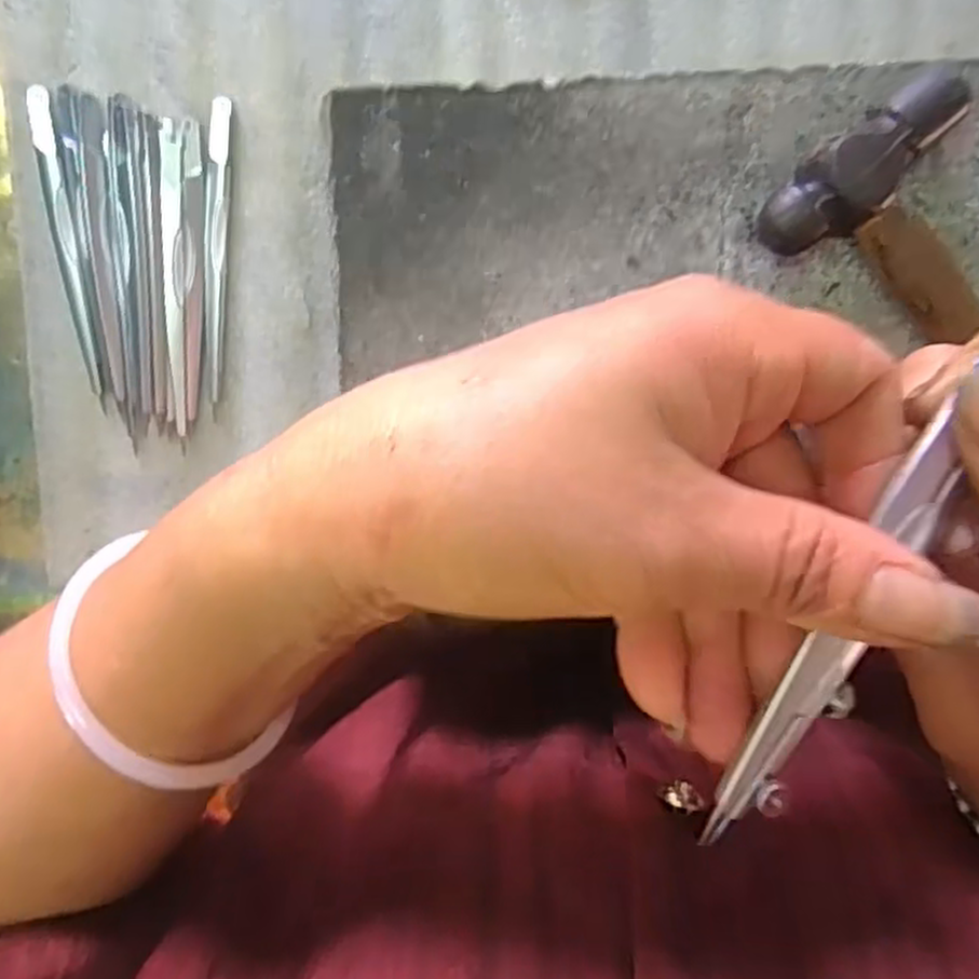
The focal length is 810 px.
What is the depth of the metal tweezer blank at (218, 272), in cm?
28.0
